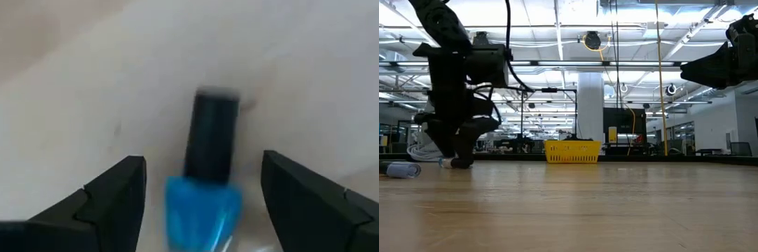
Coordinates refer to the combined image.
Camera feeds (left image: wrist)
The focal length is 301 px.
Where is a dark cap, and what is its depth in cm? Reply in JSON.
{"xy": [212, 133], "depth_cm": 10.3}
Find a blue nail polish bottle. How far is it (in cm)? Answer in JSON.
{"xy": [200, 208], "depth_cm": 9.8}
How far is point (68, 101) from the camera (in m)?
0.12
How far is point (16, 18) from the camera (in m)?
0.12
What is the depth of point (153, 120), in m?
0.11
